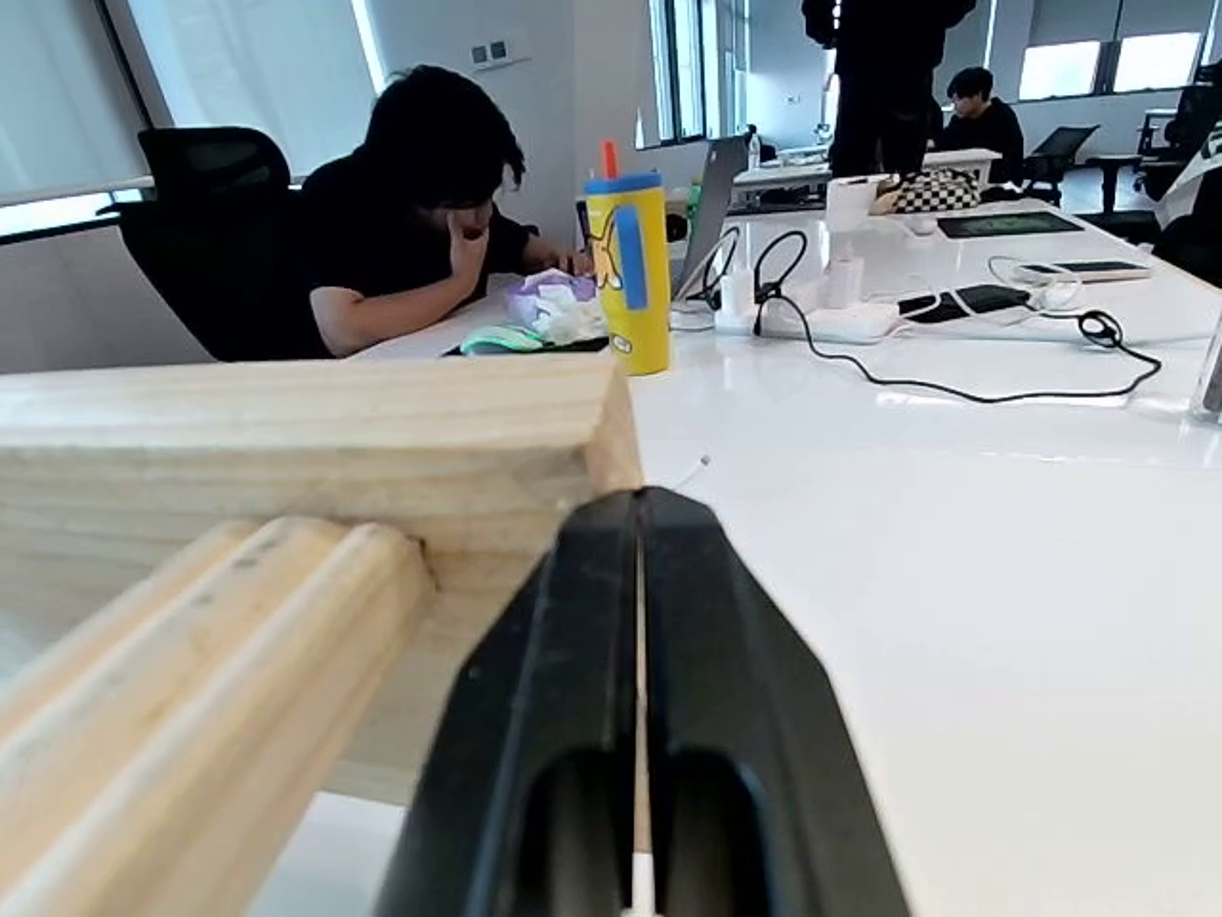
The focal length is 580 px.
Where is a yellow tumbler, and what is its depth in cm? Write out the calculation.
Pixel: (625, 205)
Endpoints: (624, 177), (641, 373)
Size in the image = √((641 - 624)² + (373 - 177)²) = 197 px
Actual size ≈ 20.4 cm
Distance from the camera = focal length · actual size / size in the image = 580 · 20.4 / 197 = 60.1 cm
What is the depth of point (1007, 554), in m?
0.337
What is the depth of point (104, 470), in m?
0.119
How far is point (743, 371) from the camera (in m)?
0.663
